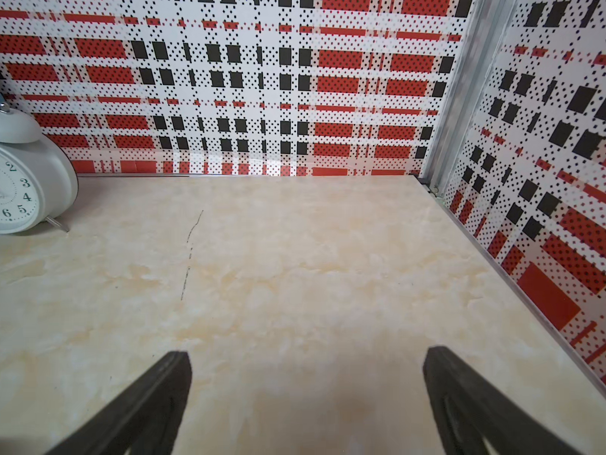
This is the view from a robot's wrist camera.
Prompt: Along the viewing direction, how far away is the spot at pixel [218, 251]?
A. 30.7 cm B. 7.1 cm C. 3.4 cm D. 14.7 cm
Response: A.

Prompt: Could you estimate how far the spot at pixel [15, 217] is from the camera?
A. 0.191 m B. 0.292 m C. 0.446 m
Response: B.

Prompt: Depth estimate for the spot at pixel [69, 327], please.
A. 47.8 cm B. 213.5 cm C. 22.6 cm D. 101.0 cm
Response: C.

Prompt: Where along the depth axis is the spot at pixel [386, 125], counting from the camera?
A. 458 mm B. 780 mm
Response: A.

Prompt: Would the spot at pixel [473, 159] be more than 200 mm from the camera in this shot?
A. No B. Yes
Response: B.

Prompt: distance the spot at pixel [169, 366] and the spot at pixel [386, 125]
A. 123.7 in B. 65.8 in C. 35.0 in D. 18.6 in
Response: D.

